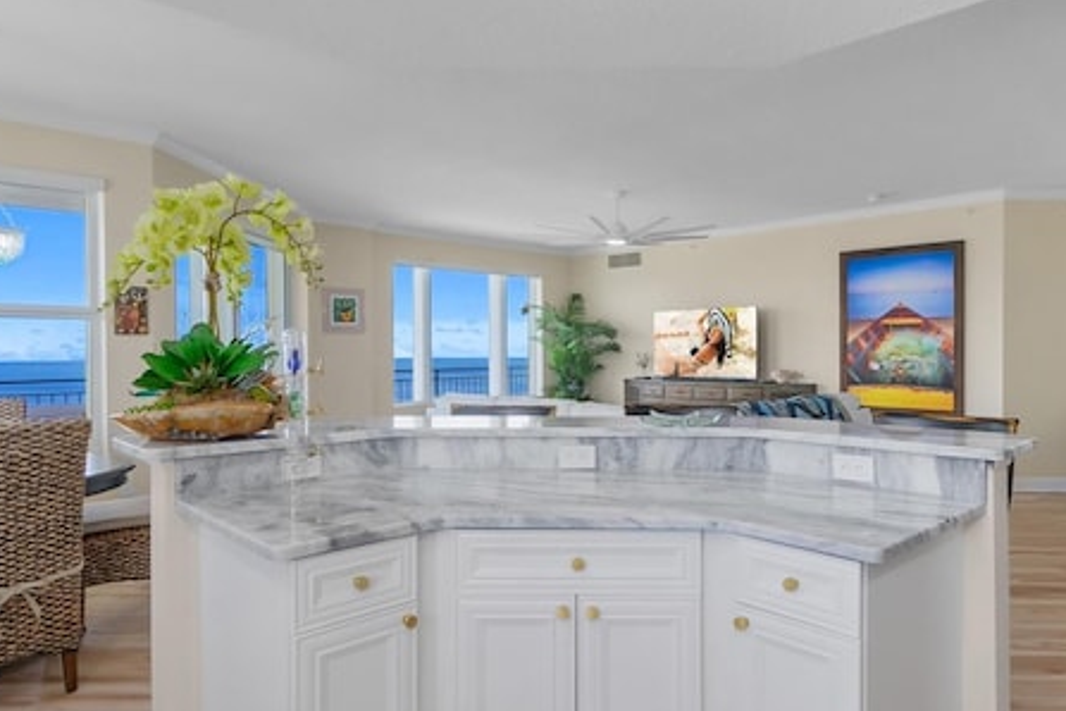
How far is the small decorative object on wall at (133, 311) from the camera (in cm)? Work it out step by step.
Edge pixels: (131, 287), (131, 336)
Physical span ≈ 30.4 cm
Span in pixels = 336 − 287 = 49 px
Focal length ≈ 740 px
Distance from the camera = focal length × physical span / span in pixels = 740 × 30.4 / 49 = 459.1 cm
